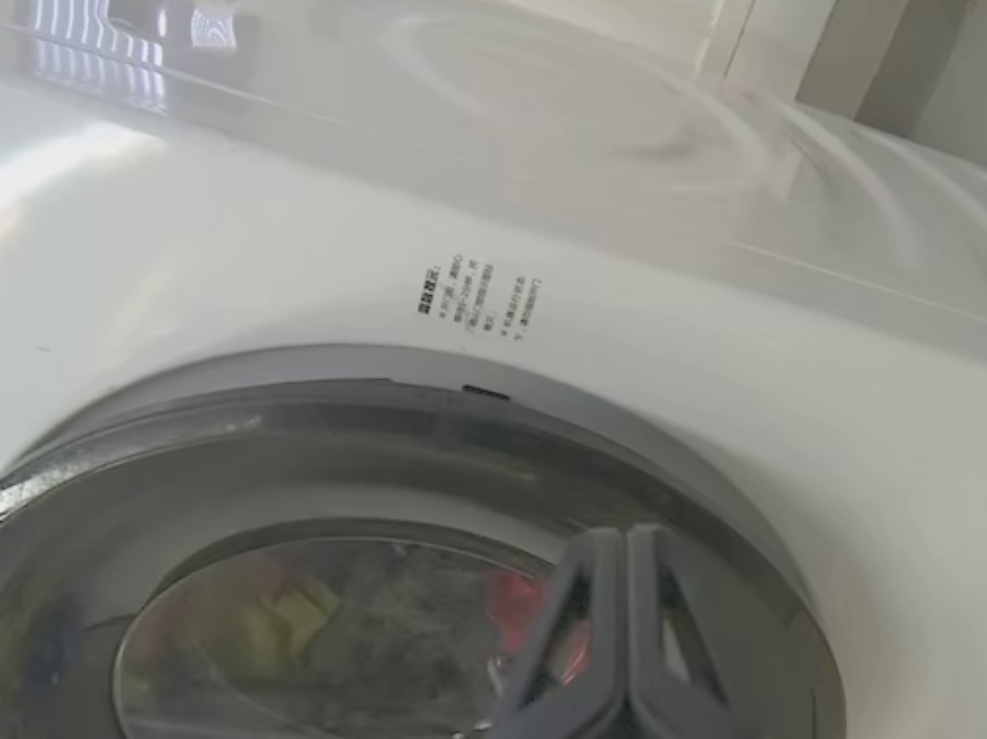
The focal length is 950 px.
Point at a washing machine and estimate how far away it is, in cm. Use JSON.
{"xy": [219, 283], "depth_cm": 36.9}
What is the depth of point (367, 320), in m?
0.376
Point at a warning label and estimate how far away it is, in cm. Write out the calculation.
Pixel: (480, 293)
Endpoints: (422, 279), (534, 314)
Size in the image = √((534 − 422)² + (314 − 279)²) = 117 px
Actual size ≈ 4.5 cm
Depth = focal length × actual size ÷ size in the image = 950 × 4.5 ÷ 117 = 36.5 cm
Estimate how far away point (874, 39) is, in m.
0.991
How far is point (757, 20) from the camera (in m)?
1.071
